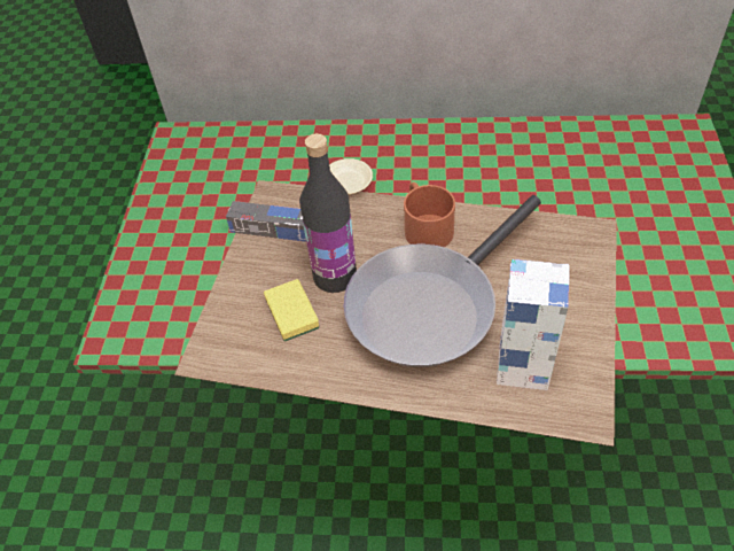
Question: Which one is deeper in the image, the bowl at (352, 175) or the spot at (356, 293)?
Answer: bowl at (352, 175)

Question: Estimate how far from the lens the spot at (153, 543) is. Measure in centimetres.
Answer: 175

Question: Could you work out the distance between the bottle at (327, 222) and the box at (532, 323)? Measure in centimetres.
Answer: 34

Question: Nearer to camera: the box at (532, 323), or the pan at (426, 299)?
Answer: box

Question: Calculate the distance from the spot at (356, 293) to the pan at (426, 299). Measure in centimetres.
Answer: 12

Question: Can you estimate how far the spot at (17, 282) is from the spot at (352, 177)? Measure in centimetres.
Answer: 135

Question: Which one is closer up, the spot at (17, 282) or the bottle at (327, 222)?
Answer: bottle at (327, 222)

